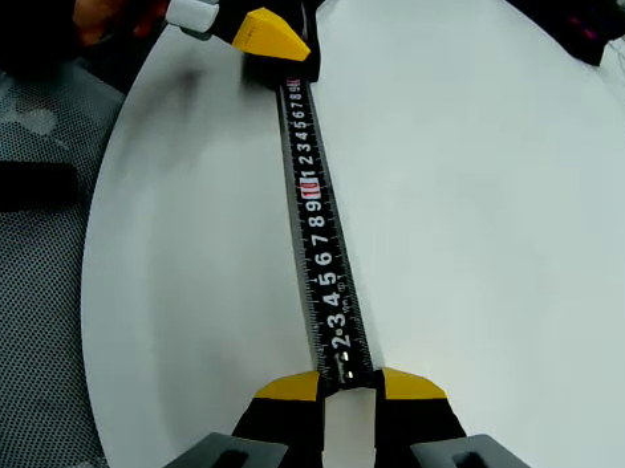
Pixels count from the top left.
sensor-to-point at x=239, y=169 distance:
178mm
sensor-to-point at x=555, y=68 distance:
176mm
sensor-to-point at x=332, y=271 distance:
125mm
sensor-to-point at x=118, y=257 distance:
171mm
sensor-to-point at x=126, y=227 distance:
179mm
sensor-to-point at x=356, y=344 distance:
110mm
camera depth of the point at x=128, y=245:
173mm
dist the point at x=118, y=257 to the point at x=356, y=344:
175mm
